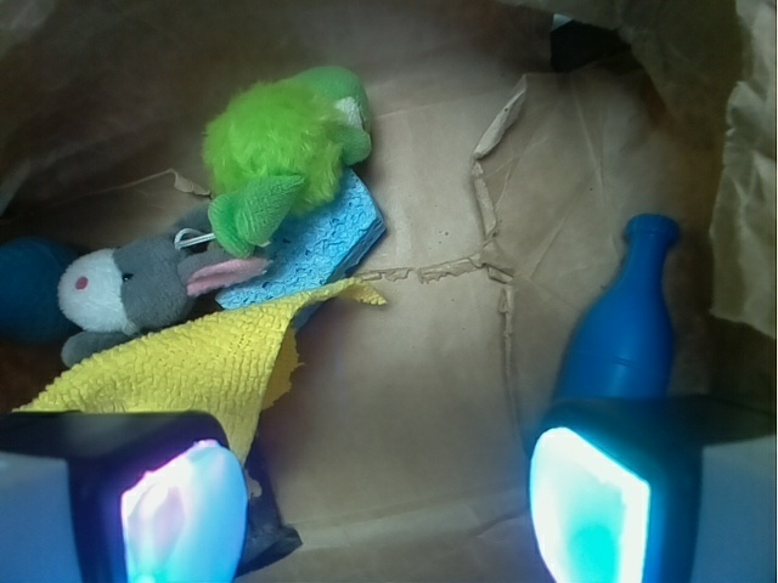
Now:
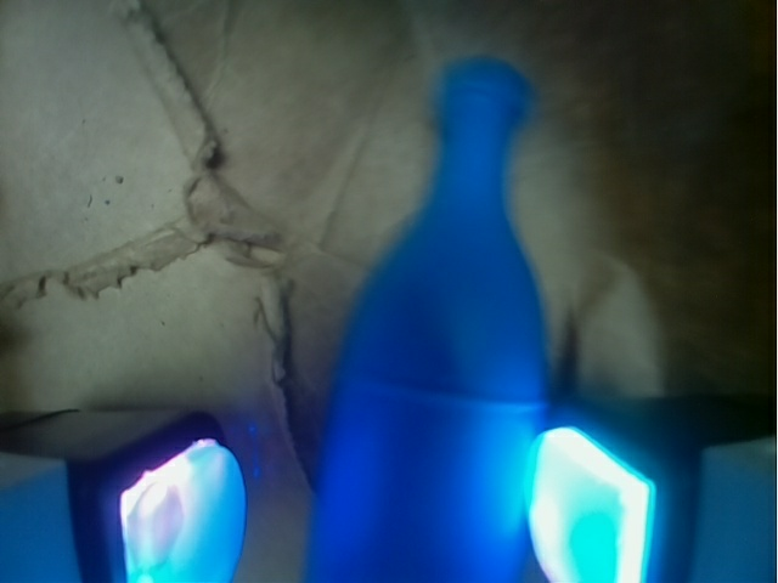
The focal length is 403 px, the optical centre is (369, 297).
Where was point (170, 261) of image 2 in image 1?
[462, 273]
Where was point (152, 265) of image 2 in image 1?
[455, 273]
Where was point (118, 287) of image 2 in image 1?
[437, 280]
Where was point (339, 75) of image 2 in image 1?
[554, 198]
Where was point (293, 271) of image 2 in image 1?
[519, 287]
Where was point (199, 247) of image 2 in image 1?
[476, 268]
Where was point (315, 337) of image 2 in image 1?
[520, 320]
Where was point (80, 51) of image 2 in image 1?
[438, 173]
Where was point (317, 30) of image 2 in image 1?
[547, 176]
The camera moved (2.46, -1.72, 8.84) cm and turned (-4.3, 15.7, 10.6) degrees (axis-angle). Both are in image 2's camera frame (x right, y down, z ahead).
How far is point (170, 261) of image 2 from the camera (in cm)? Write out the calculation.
In image 1: (462, 273)
Lens distortion: small
With the camera's turn undone = (462, 273) rotated by (4.3, -15.7, -10.6) degrees = (342, 237)
Shift in x = 342 - 170 = 172 px
Pixels from centre = 342 - 369 = -27 px
Depth = (focal length * move right - pixels from centre * move ahead) / shift = (403 * 2.46 - (-27) * 8.84) / 172 = (991.38 - (-238.68)) / 172 = 1230.06 / 172 = 7.2 cm
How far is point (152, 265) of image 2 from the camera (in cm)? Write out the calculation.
In image 1: (455, 273)
Lens distortion: small
With the camera's turn undone = (455, 273) rotated by (4.3, -15.7, -10.6) degrees = (335, 238)
Shift in x = 335 - 152 = 183 px
Pixels from centre = 335 - 369 = -34 px
Depth = (focal length * move right - pixels from centre * move ahead) / shift = (403 * 2.46 - (-34) * 8.84) / 183 = (991.38 - (-300.56)) / 183 = 1291.94 / 183 = 7.1 cm
